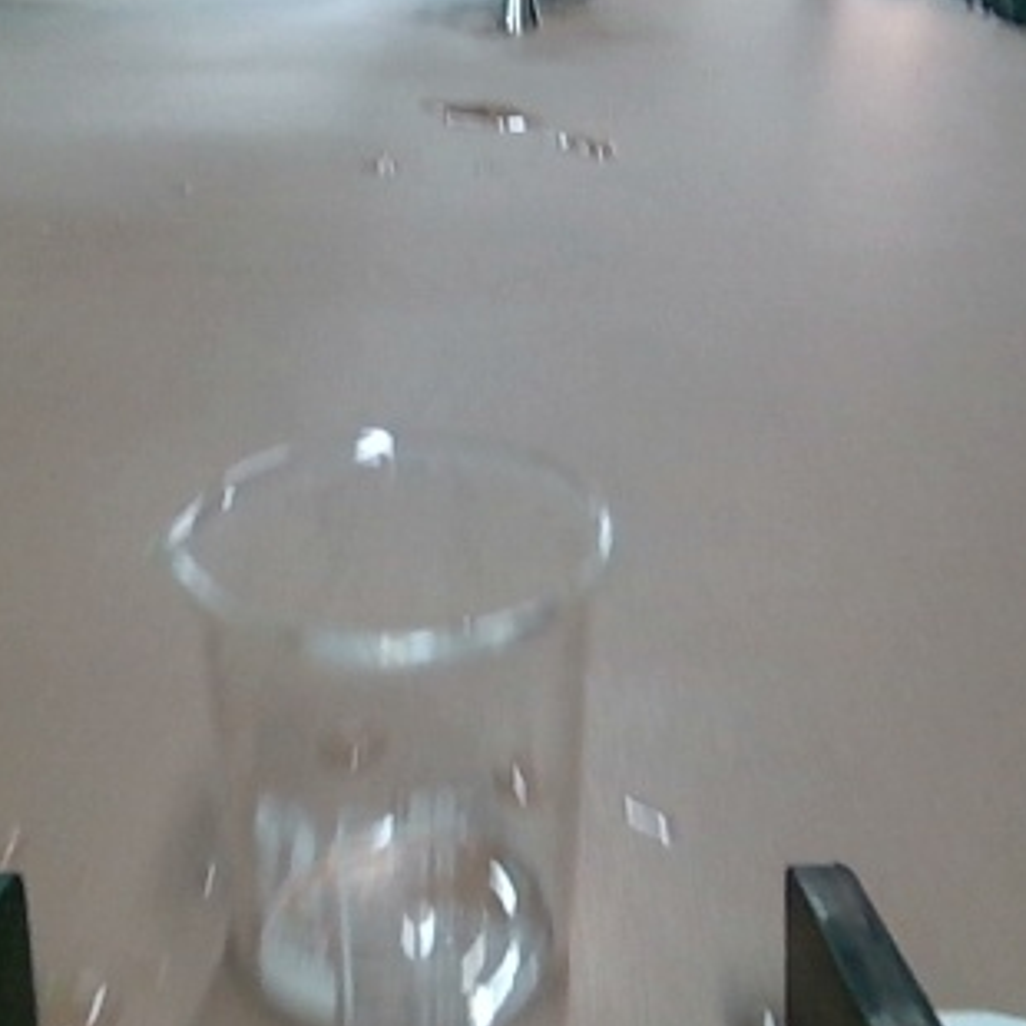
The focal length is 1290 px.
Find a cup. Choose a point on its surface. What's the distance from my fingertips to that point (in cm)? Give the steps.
Where the fingertips would meet: at (412, 882), depth ≈ 16.4 cm
Cup: at (392, 584), depth ≈ 25.0 cm
Ahead = object depth - fingertip depth = 25.0 - 16.4 = 8.6 cm
Right of the fingertips ≈ -1.0 cm
Down from the fingertips ≈ -2.7 cm
Total distance = sqrt(ahead^2 + right^2 + down^2) = sqrt(8.6^2 + (-1.0)^2 + (-2.7)^2) = 9.1 cm
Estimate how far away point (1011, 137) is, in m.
0.648
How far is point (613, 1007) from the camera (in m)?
0.159
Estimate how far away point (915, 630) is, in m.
0.236
